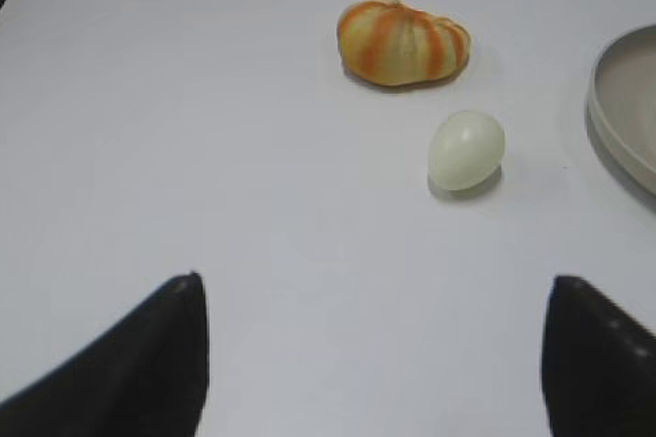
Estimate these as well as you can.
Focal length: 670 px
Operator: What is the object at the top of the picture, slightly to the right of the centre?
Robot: It appears to be a bread roll, golden in colour with darker orange-brown stripes.
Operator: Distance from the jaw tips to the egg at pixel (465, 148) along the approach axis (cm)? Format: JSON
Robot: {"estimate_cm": 31.1}
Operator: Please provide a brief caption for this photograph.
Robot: Items on a white surface
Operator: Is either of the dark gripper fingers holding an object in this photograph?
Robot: No, the gripper fingers are not holding anything.
